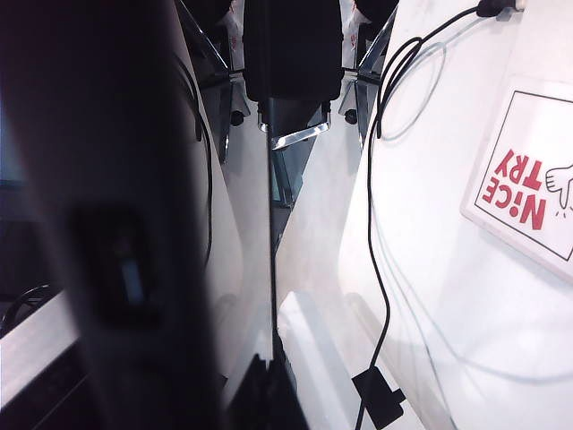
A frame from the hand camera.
Who is nearer to the camera, the point at (440, 100) or the point at (523, 315)?
point at (523, 315)

Does the point at (357, 388) or the point at (543, 257) sit farther from the camera?
point at (357, 388)

Camera distance of the point at (542, 142)? (in cm)
23.1

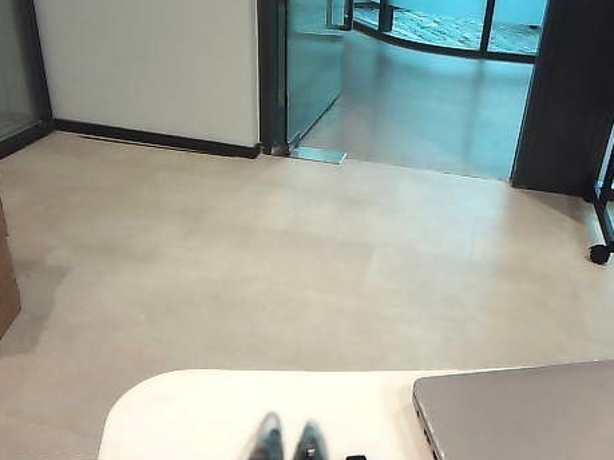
Who is nearer to the camera, the point at (203, 364) or the point at (7, 42)?
point at (203, 364)

Does the point at (8, 24) or the point at (238, 391) sit farther from the camera?
point at (8, 24)

Camera distance of the point at (471, 42)? (in cm)
269.7

